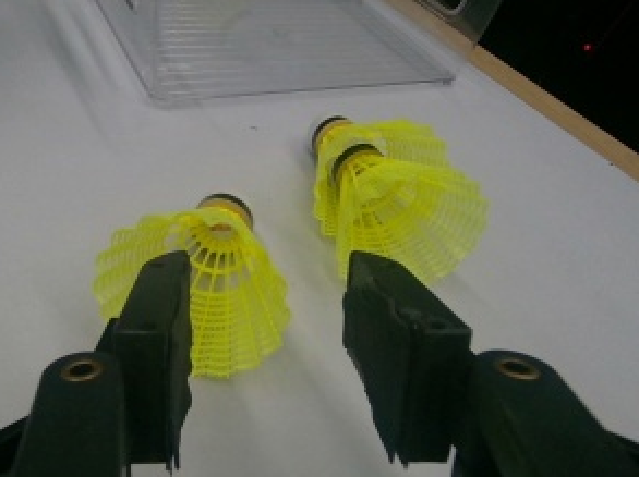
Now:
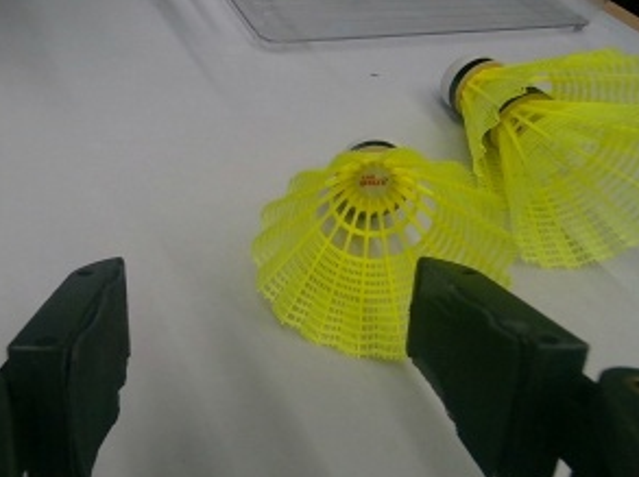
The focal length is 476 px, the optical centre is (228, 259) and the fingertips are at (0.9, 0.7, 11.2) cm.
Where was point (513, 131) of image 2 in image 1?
[348, 181]
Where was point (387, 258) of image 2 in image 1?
[227, 292]
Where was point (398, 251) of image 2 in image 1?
[235, 287]
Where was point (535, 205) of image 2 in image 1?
[364, 242]
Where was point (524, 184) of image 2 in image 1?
[354, 226]
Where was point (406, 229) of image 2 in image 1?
[242, 268]
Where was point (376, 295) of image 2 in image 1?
[214, 323]
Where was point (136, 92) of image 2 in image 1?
[32, 148]
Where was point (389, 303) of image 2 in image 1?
[223, 330]
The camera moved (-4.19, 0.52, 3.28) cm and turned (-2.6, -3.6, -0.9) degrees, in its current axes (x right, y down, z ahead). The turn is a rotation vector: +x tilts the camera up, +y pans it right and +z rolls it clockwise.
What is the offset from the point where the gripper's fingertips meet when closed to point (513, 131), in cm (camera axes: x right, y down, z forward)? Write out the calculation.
Match in image 1: (348, 181)
Lens distortion: small
With the camera's turn undone = (348, 181) rotated by (2.6, 3.6, 0.9) degrees = (383, 159)
Disparity in x = 383 − 513 = -130 px
Pixels from centre = 383 − 228 = 155 px
Depth = (focal length × move right − pixels from centre × move ahead) / disparity = (476 × (-4.19) − 155 × 3.28) / (-130) = (-1994.44 − 508.4) / (-130) = -2502.84 / (-130) = 19.3 cm
Right of the camera = (x − centre x) × depth / focal length = (513 − 228) × 19.3 / 476 = 11.6 cm
Down from the camera = (y − centre y) × depth / focal length = (131 − 259) × 19.3 / 476 = -5.2 cm
From the fingertips = (right, down, depth) − fingertips = (11.6, -5.2, 19.3) − (0.9, 0.7, 11.2) = (10.7, -5.9, 8.1) cm
Is that point where the fingertips would close? no
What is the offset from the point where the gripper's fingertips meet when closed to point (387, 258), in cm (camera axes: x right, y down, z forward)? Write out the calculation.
Match in image 1: (227, 292)
Lens distortion: small
With the camera's turn undone = (227, 292) rotated by (2.6, 3.6, 0.9) degrees = (257, 271)
Disparity in x = 257 − 387 = -130 px
Pixels from centre = 257 − 228 = 29 px
Depth = (focal length × move right − pixels from centre × move ahead) / disparity = (476 × (-4.19) − 29 × 3.28) / (-130) = (-1994.44 − 95.12) / (-130) = -2089.56 / (-130) = 16.1 cm
Right of the camera = (x − centre x) × depth / focal length = (387 − 228) × 16.1 / 476 = 5.4 cm
Down from the camera = (y − centre y) × depth / focal length = (258 − 259) × 16.1 / 476 = 0.0 cm
From the fingertips = (right, down, depth) − fingertips = (5.4, 0.0, 16.1) − (0.9, 0.7, 11.2) = (4.5, -0.7, 4.9) cm
Is that point where the fingertips would close? no
